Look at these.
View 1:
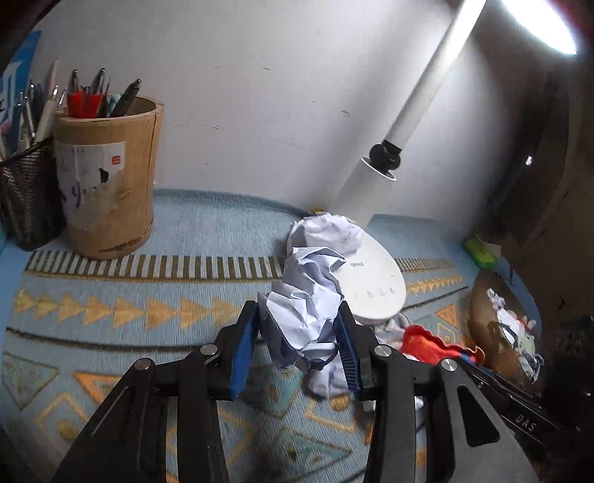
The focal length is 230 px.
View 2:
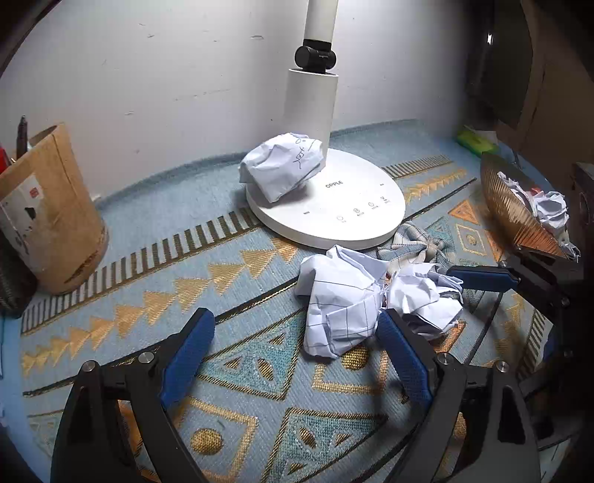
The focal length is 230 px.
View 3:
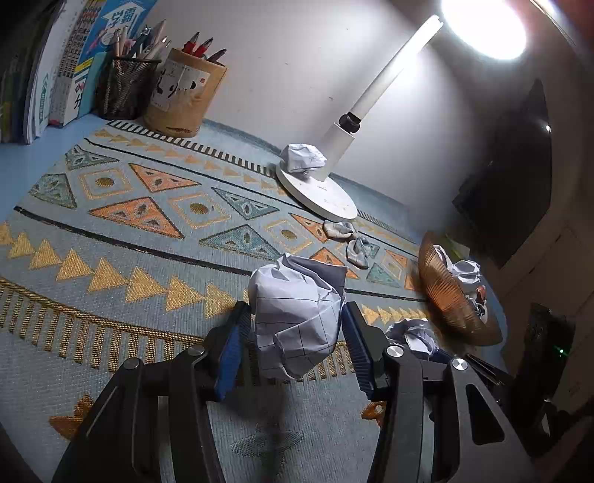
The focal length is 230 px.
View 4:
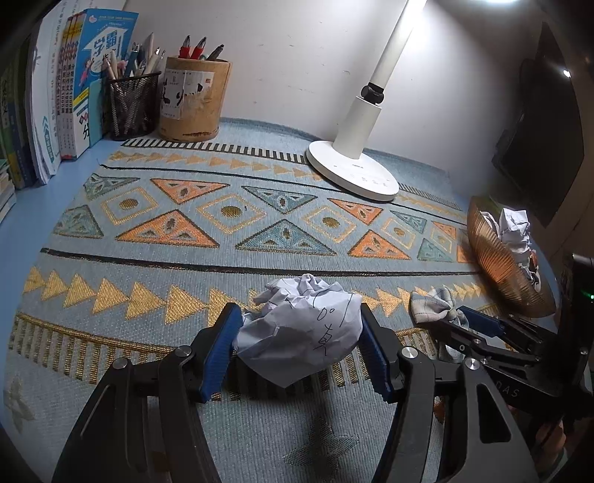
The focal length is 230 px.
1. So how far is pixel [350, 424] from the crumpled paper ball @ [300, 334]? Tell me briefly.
Somewhere around 7.5 centimetres.
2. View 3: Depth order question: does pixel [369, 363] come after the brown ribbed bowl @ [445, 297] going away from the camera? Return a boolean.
False
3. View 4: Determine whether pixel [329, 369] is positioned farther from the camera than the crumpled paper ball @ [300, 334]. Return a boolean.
True
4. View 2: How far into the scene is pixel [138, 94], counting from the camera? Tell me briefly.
Maybe 13.5 centimetres.
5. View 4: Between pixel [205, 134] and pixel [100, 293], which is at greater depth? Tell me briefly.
Pixel [205, 134].
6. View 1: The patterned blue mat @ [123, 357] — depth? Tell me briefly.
Its depth is about 10.7 centimetres.
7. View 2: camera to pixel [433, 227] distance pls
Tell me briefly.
Close to 20.9 centimetres.
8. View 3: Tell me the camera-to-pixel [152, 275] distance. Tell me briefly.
12.9 centimetres.
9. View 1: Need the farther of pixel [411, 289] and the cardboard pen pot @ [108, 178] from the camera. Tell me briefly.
Pixel [411, 289], it's more distant.
